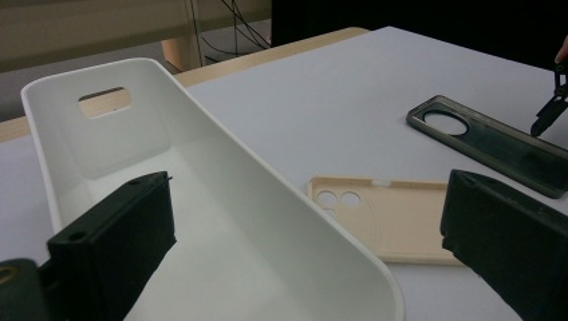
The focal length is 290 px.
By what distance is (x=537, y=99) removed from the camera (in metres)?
0.41

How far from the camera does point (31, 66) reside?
4.219 ft

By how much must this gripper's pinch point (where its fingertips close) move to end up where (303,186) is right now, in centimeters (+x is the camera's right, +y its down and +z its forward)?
(0.9, 1.7, 15.8)

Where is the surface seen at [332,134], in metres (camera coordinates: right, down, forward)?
(0.057, -0.031, 0.336)

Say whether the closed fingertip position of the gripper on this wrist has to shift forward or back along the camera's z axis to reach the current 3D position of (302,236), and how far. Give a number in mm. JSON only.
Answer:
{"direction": "forward", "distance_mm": 38}

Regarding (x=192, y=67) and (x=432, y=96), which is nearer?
(x=432, y=96)

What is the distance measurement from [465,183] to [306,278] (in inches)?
4.51

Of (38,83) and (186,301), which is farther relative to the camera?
(38,83)

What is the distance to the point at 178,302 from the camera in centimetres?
18.7

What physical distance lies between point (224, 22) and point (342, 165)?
1.68 m

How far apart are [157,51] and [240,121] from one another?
7.178 ft

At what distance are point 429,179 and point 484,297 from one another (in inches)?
4.53

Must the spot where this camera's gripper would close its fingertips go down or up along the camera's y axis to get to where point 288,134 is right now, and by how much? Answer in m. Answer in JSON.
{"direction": "up", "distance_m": 0.038}

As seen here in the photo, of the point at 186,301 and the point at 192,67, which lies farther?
the point at 192,67

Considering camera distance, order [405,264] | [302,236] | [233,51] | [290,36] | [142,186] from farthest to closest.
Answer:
[233,51], [290,36], [405,264], [302,236], [142,186]

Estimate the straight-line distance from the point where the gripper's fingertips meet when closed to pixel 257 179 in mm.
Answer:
59

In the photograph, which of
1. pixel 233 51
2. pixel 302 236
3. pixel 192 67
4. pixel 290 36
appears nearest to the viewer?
pixel 302 236

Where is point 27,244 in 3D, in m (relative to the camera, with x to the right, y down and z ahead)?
(-0.196, 0.064, 0.220)

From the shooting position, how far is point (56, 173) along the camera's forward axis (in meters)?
0.17

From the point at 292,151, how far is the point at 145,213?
0.24 m

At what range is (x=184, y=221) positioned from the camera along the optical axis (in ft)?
0.78

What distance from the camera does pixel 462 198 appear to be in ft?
0.27

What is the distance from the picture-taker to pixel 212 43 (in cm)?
226.5

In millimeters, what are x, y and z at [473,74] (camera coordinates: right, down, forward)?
(309, -141, 468)

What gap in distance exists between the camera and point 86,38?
135.1 centimetres

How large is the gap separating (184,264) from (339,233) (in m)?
0.14

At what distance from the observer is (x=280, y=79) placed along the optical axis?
1.459ft
